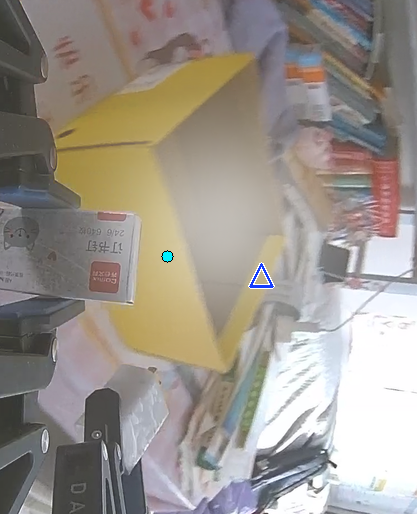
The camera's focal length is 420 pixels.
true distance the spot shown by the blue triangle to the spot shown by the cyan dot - 20 cm
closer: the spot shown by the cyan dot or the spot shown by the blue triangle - The spot shown by the cyan dot
